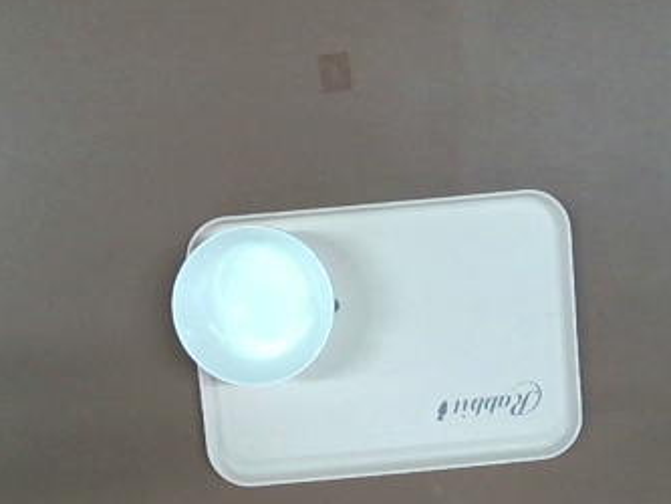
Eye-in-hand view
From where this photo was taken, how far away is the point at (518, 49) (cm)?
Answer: Approximately 61.9 cm
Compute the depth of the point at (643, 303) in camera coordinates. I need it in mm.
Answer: Approximately 635 mm
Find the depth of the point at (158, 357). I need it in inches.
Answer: Approximately 24.8 in
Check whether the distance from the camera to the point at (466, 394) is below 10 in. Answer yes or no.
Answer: No
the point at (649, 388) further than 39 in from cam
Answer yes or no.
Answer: No
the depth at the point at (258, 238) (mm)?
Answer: Approximately 587 mm
